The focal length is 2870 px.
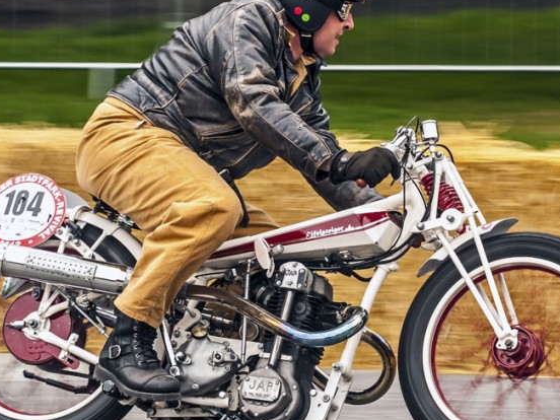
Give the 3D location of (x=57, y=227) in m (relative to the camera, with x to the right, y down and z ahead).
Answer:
(-0.77, 0.06, 9.97)

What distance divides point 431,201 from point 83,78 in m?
9.18

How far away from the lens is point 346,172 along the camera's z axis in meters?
9.15

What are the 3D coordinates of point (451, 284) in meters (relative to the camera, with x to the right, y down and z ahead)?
(0.57, 0.25, 9.52)

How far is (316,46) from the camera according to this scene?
9.78m

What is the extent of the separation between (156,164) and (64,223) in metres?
0.73

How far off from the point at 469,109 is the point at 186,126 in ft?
24.4

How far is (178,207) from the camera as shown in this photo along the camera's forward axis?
9.36 m

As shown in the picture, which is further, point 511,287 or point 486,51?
point 486,51

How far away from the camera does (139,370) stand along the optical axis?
957 centimetres

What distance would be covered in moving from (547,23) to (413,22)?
775mm

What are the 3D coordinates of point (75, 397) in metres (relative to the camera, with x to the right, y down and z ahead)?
(-0.73, 0.67, 10.20)

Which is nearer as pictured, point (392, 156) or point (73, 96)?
point (392, 156)

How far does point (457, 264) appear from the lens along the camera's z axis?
9483 millimetres

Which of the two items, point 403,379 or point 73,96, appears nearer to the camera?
point 403,379

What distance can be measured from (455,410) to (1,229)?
173 centimetres

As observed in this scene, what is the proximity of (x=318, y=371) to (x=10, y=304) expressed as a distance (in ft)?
3.82

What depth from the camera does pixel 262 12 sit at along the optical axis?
374 inches

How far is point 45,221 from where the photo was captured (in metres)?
9.99

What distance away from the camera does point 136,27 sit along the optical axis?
55.8ft

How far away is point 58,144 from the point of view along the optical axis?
13.2 metres
